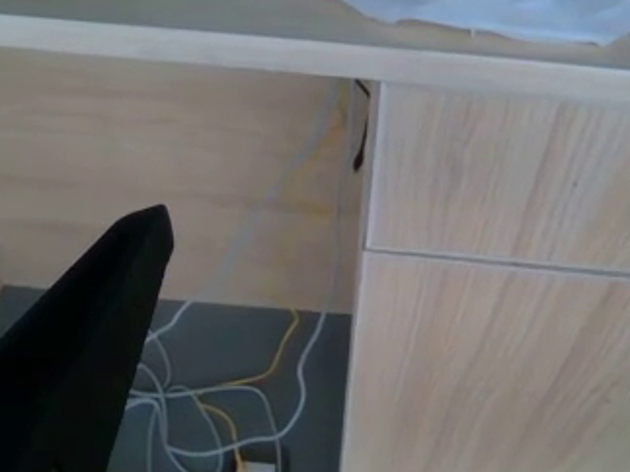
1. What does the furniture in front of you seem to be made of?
It seems to be made of light-coloured wood or a wood-look laminate.
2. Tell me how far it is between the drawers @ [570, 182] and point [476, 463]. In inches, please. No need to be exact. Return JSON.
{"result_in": 15}
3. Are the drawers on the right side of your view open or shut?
Shut
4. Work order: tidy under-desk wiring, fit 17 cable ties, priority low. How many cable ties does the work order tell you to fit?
17 cable ties
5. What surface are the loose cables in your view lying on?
They are lying on a dark grey floor.
